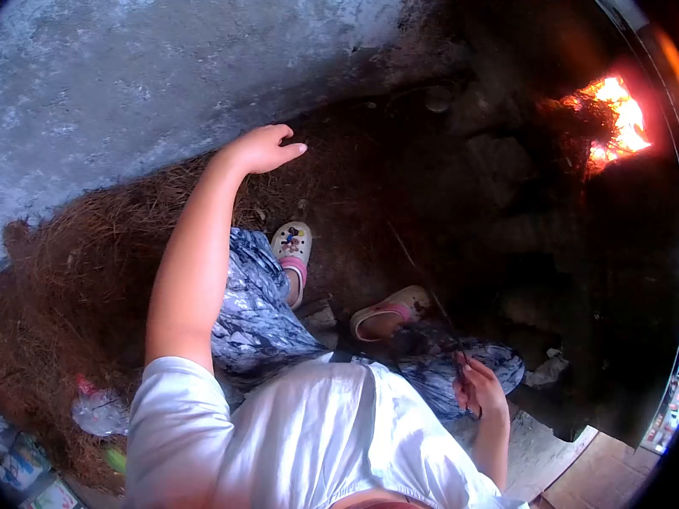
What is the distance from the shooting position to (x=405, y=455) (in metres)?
0.198

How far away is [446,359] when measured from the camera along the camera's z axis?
1.602 ft

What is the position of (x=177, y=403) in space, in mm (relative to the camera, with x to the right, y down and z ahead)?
(-136, 130, 163)

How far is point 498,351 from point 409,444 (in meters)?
0.360

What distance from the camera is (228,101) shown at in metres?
0.539

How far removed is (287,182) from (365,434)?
0.690 metres

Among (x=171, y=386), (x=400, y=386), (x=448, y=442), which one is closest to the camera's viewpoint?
(x=171, y=386)

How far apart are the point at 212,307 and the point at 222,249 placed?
6.6 cm

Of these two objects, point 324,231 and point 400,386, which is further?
point 324,231

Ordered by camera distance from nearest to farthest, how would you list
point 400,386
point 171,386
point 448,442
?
point 171,386 → point 448,442 → point 400,386

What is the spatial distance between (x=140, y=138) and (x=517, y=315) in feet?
4.257

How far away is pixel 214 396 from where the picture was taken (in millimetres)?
198

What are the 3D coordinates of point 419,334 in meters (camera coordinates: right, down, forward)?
(0.197, 0.196, 0.599)

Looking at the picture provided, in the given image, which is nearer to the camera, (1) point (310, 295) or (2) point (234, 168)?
(2) point (234, 168)

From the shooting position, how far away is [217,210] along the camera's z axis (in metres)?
0.249

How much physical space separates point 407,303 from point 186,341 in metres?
0.616

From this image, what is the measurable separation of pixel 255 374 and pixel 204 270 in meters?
0.233

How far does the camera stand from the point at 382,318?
0.708 metres

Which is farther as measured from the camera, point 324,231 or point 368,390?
point 324,231

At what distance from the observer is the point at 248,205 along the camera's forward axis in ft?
2.529

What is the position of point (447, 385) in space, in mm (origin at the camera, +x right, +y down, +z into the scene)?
(220, 263, 443)

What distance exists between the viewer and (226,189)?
252mm

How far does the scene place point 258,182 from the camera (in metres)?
0.749
